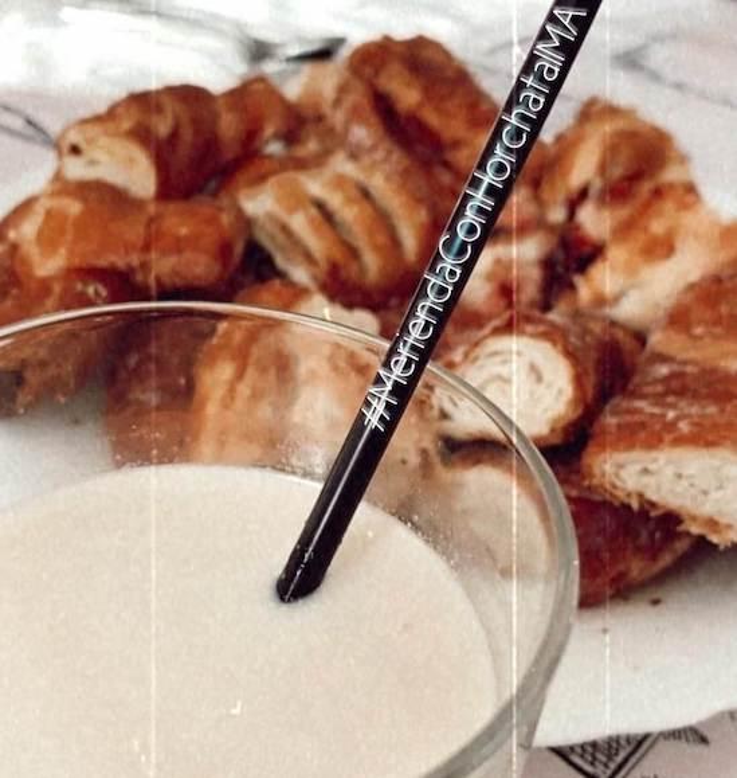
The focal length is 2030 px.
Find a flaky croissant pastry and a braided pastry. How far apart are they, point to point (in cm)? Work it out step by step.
Flaky croissant pastry: at (173, 136), depth ~ 61.0 cm
Braided pastry: at (341, 227), depth ~ 61.0 cm
Gap across the image ~ 5.7 cm
Depth gap = 61.0 - 61.0 = 0.0 cm
Total distance = sqrt(gap across the image**2 + depth gap**2) = sqrt(5.7**2 + 0.0**2) = 5.7 cm
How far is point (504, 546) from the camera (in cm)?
51.2
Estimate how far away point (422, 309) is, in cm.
47.7
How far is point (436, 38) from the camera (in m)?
0.61
